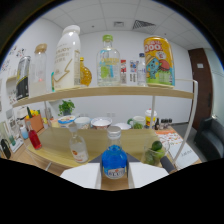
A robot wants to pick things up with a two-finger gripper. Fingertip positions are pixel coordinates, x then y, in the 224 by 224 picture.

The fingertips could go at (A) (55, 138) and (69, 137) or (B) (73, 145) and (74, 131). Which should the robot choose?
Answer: B

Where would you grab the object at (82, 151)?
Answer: [[62, 143], [88, 133]]

